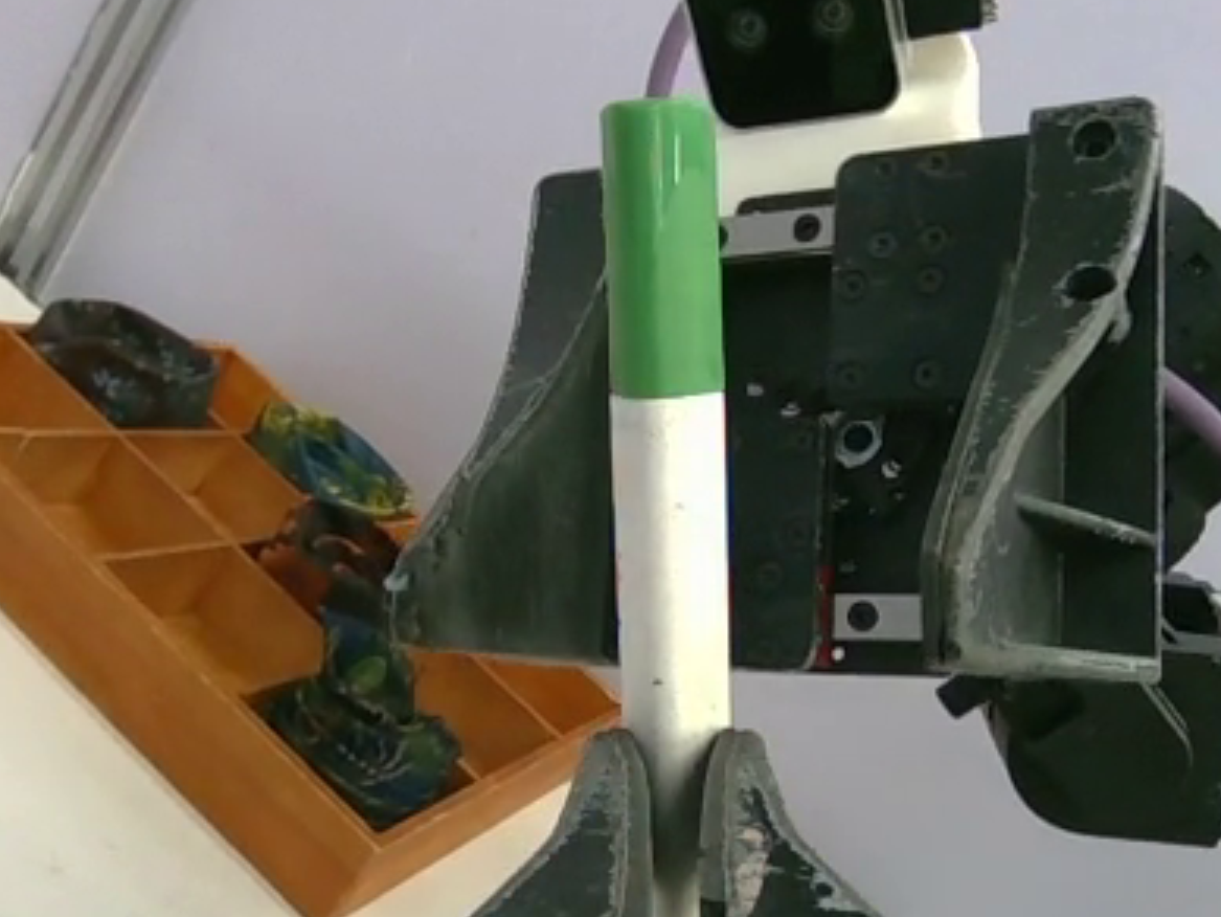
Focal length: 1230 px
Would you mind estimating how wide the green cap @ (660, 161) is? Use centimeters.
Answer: 1.1
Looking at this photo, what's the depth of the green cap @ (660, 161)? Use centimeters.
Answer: 12.2
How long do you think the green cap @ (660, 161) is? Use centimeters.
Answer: 2.9
